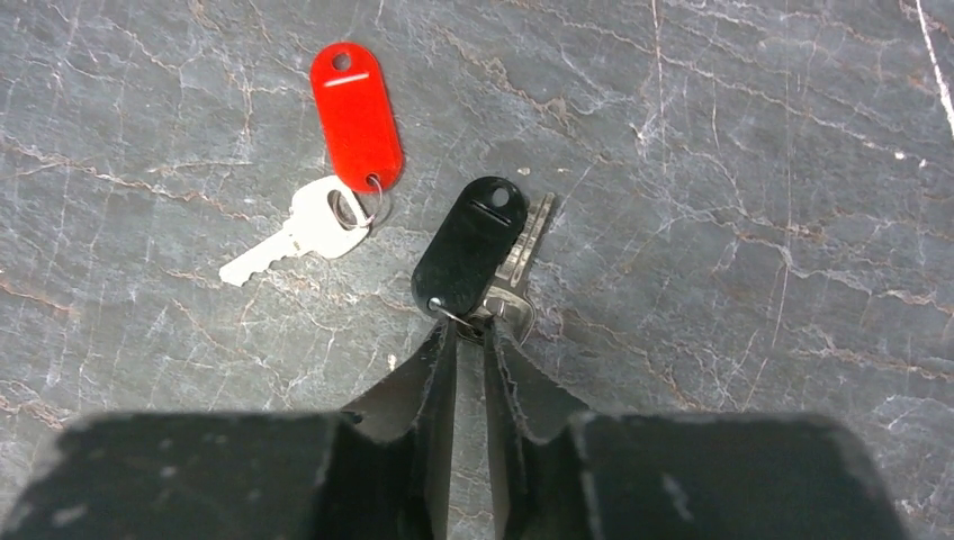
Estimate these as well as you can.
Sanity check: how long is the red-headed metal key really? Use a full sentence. The estimate for the length of the red-headed metal key is 4.9 cm.
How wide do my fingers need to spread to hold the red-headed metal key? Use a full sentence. The width of the red-headed metal key is 2.2 cm.
